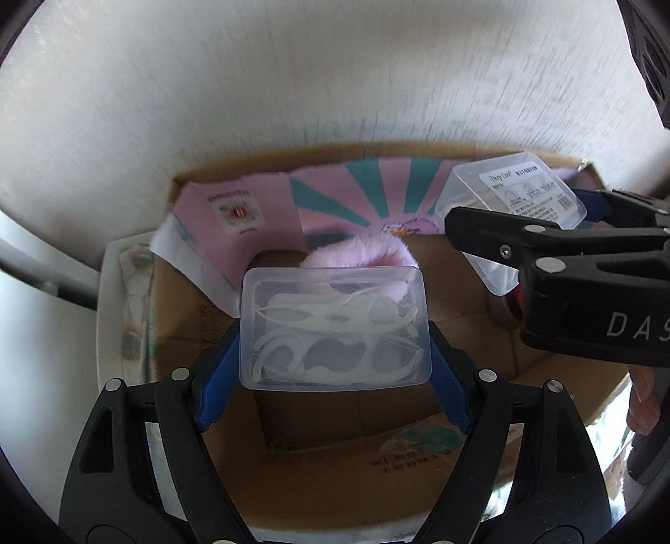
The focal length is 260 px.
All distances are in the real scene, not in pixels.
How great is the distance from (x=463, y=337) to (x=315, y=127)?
0.207 metres

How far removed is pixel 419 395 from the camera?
19.0 cm

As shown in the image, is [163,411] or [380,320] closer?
[163,411]

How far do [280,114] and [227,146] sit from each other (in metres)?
0.045

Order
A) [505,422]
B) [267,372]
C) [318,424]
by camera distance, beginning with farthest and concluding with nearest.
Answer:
[318,424], [267,372], [505,422]

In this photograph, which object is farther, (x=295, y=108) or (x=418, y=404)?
(x=418, y=404)

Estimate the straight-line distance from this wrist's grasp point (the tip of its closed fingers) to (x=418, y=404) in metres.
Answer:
0.120

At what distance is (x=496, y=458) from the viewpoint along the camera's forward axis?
0.132 feet

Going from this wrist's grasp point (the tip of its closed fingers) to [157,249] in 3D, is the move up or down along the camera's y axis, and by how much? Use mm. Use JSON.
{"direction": "up", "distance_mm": 45}

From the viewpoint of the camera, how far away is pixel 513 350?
0.668 feet

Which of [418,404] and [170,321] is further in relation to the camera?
[418,404]

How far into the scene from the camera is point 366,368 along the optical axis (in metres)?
0.097

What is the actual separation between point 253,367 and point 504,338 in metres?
0.233

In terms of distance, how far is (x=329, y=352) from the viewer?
3.95 inches

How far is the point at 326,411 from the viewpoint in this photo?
180 millimetres

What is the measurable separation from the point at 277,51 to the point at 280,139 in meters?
0.061

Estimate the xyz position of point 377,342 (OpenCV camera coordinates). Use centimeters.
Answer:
(1.7, 3.0, 10.2)

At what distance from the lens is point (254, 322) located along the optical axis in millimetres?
104

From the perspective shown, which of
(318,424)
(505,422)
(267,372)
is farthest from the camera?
(318,424)

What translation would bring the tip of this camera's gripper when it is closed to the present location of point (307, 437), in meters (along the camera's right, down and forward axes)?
(-0.021, 0.099, 0.041)

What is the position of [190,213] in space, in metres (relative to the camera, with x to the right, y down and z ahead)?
(-0.083, -0.032, 0.130)

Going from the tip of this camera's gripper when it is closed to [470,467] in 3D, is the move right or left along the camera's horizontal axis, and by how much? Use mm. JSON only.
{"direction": "right", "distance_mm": 32}

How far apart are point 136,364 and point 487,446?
257mm

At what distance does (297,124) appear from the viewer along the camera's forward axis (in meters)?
0.136

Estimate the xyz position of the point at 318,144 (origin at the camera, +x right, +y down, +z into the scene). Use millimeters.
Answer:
(-10, -77, 146)

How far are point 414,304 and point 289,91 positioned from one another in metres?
0.129

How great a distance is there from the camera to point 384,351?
100mm
